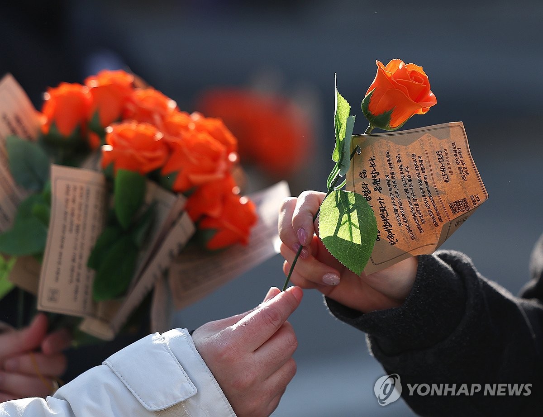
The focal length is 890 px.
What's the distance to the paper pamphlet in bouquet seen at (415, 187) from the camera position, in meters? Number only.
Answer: 0.640
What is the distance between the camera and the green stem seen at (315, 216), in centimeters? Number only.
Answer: 67.2
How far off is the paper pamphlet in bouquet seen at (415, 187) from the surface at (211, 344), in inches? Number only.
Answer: 7.3
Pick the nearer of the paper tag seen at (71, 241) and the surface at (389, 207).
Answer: surface at (389, 207)
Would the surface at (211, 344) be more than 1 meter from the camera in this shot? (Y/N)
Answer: N
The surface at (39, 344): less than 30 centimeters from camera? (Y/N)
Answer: N
